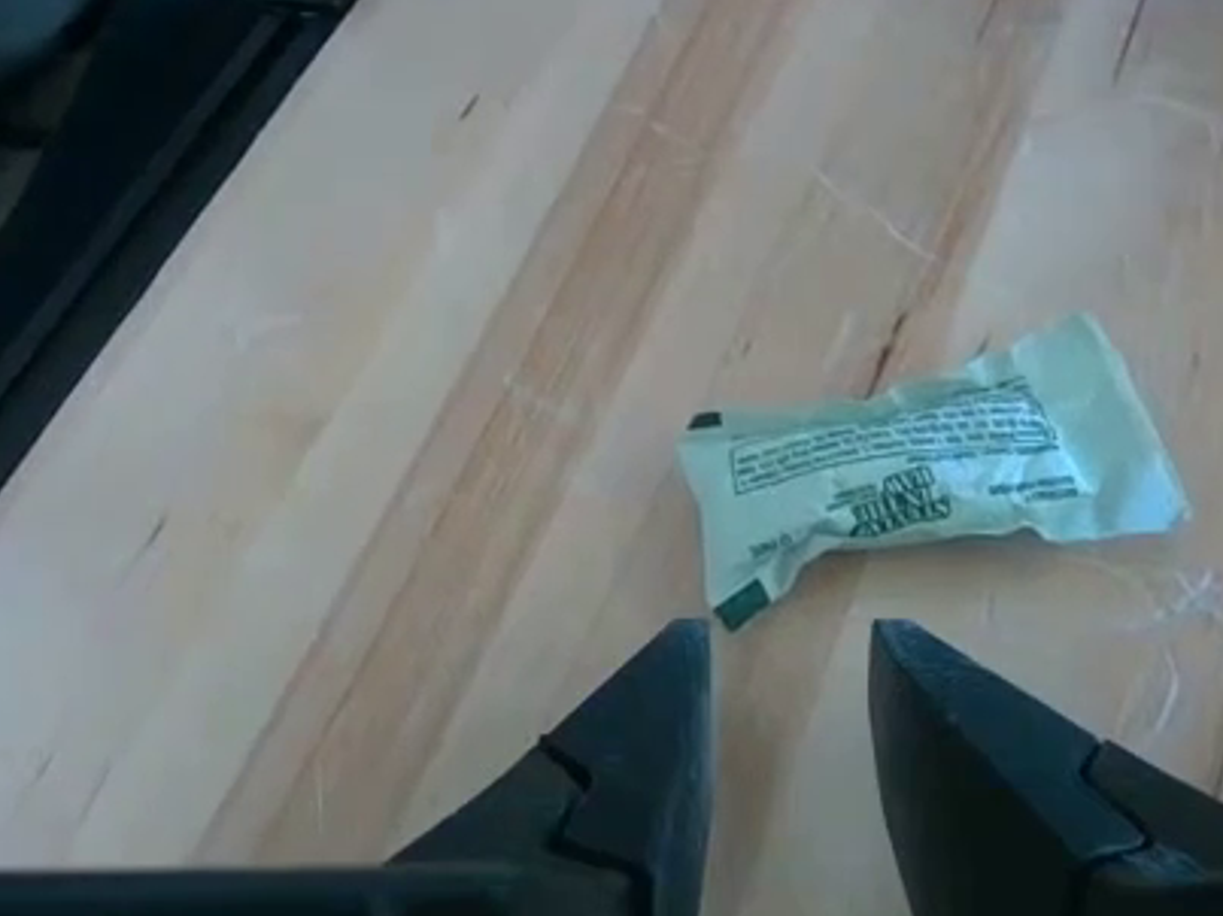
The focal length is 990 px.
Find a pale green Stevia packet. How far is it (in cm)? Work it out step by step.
Position in the image: (1002, 447)
Opposite edges: (702, 519), (1148, 416)
Span in pixels = √((1148 - 702)² + (519 - 416)²) = 458 px
Actual span ≈ 5.7 cm
Depth = focal length × actual span / span in pixels = 990 × 5.7 / 458 = 12.3 cm
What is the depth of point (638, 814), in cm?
6.6
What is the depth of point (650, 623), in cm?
12.8
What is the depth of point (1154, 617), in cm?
11.5
